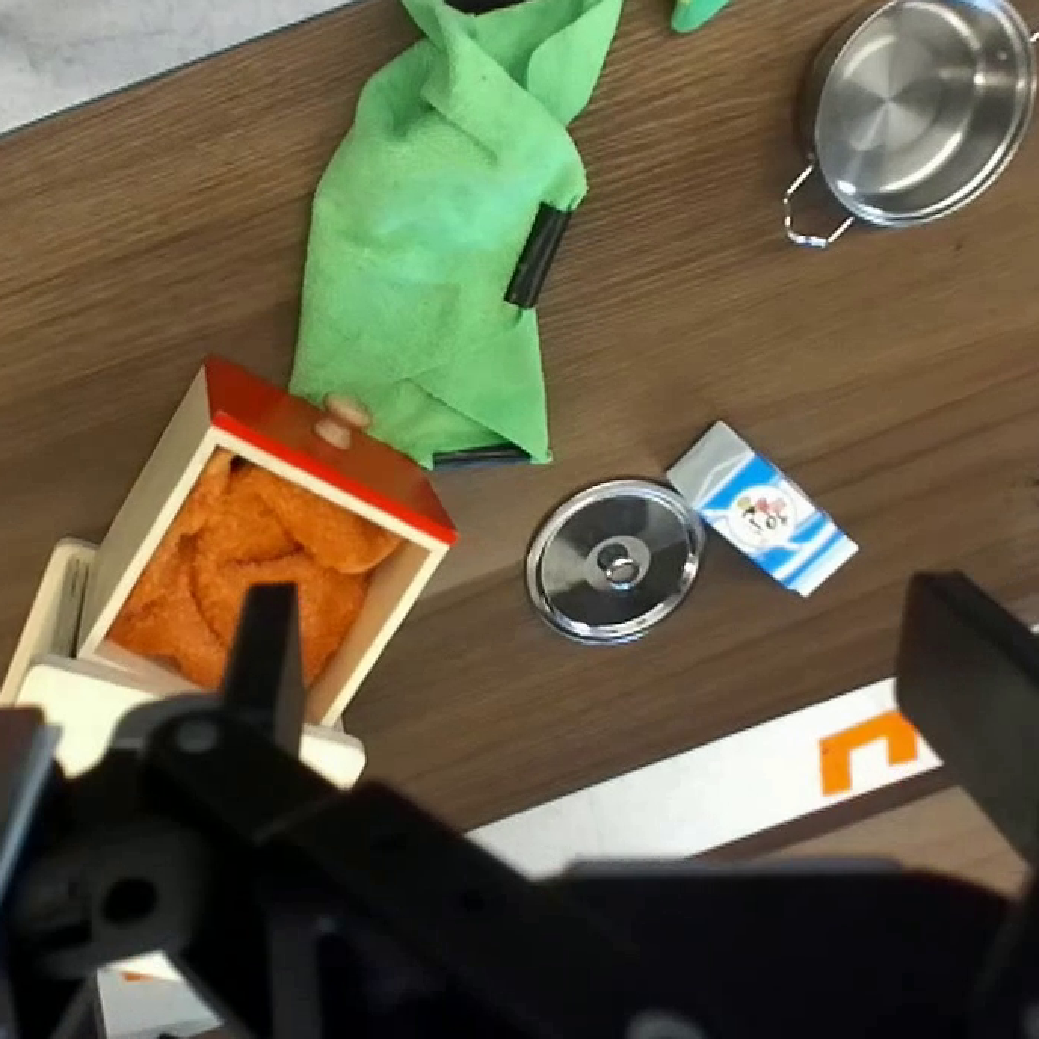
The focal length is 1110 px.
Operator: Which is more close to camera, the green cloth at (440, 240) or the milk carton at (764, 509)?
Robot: The green cloth is closer.
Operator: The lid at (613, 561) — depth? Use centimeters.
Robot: 60.4 cm.
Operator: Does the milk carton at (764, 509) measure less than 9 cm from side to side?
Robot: Yes
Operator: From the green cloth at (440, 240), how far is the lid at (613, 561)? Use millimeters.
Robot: Roughly 208 mm in a straight line.
